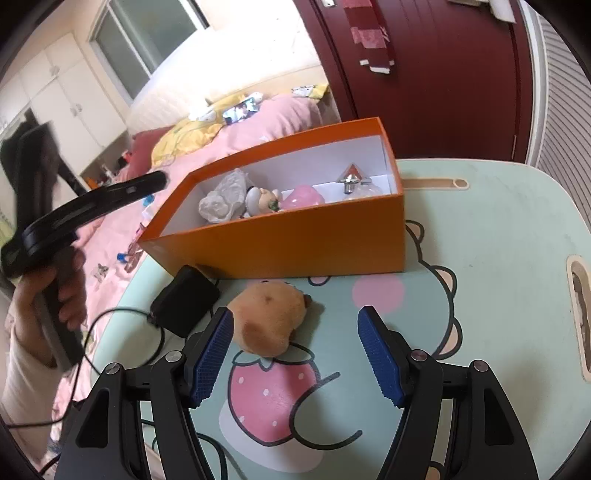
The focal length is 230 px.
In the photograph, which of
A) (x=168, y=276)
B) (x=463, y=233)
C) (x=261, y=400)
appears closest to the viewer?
(x=261, y=400)

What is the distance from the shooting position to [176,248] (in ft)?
0.587

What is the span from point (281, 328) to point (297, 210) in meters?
0.069

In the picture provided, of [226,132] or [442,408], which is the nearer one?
[442,408]

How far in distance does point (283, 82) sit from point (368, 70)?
1.178 feet

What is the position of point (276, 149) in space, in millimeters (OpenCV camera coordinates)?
(-20, -109, 226)

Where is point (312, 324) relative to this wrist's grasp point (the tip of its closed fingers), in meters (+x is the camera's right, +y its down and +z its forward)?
(0.011, 0.013, 0.021)

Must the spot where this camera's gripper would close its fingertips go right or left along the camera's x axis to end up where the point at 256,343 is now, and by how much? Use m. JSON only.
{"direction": "left", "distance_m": 0.024}

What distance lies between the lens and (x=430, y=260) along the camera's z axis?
0.476ft

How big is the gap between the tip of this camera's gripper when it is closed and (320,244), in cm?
4.5

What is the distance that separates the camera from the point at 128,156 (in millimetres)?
1538

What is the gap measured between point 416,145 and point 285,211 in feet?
2.933

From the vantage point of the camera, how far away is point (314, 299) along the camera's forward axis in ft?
0.533

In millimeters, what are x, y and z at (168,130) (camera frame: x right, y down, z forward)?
(-727, -695, 1033)

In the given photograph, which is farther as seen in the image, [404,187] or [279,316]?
[404,187]

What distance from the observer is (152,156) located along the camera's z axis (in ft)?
3.392

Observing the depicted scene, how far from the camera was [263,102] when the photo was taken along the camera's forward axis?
782 mm

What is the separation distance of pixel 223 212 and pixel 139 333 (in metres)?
0.182

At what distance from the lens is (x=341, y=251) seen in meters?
0.142

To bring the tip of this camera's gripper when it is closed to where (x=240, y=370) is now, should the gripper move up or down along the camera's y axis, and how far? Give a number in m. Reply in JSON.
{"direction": "down", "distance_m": 0.049}

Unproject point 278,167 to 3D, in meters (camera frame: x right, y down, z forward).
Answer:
(-0.018, -0.094, 0.242)

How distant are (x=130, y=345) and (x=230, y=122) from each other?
0.896 metres

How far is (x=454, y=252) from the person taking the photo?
0.140m

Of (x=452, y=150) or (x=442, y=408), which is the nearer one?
(x=442, y=408)

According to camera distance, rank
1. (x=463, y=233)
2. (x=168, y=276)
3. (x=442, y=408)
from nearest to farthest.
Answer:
(x=442, y=408) < (x=463, y=233) < (x=168, y=276)

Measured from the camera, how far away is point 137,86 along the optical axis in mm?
1003

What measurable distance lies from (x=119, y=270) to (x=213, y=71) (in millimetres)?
987
